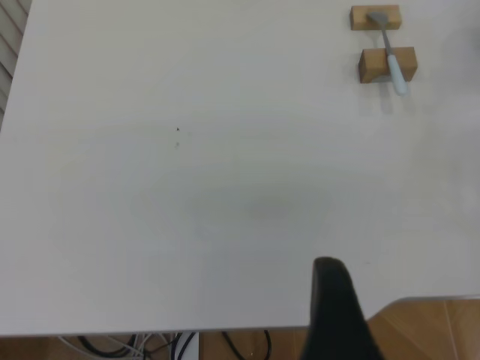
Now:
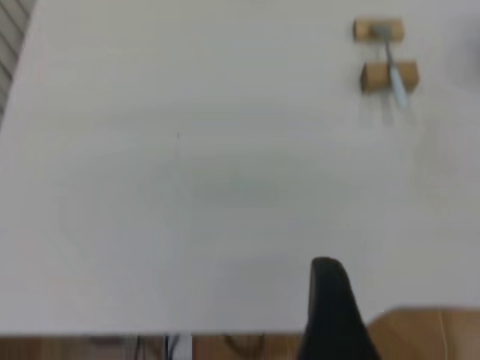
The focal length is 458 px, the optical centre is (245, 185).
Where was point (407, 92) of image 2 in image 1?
[406, 80]
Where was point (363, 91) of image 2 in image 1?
[361, 80]
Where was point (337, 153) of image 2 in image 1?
[336, 142]
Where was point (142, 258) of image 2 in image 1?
[143, 252]
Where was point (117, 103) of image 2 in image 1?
[114, 100]
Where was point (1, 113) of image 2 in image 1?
[2, 114]
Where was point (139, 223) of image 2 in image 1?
[139, 218]
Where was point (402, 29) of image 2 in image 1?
[399, 16]
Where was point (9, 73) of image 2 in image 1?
[10, 74]
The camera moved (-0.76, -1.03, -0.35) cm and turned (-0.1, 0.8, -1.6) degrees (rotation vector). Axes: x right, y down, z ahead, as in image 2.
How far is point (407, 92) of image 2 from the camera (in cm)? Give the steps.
Same point in image 1: (406, 80)
Lens distortion: small
Corrected for the turn = (406, 80) rotated by (0.1, -0.8, 1.6) degrees = (402, 84)
Disparity in y = 84 - 92 = -8 px, too small to triangulate
Depth by eye ≈ 55.6 cm
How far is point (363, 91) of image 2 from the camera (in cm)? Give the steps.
Same point in image 1: (361, 80)
Lens distortion: small
Corrected for the turn = (361, 80) rotated by (0.1, -0.8, 1.6) degrees = (357, 83)
Disparity in y = 83 - 91 = -8 px, too small to triangulate
Depth by eye ≈ 56.2 cm
